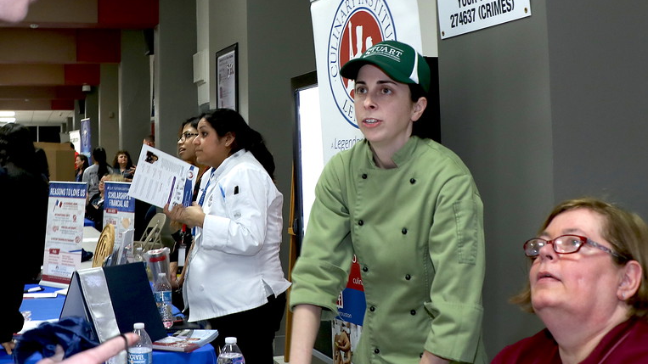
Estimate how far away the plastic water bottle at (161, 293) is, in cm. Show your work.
Opposite edges: (158, 248), (165, 328)
True size ≈ 32.1 cm
Size in pixels = sqrt((165 - 158)^2 + (328 - 248)^2) = 80 px
Focal length ≈ 780 px
Depth = focal length * true size / size in pixels = 780 * 32.1 / 80 = 313.0 cm
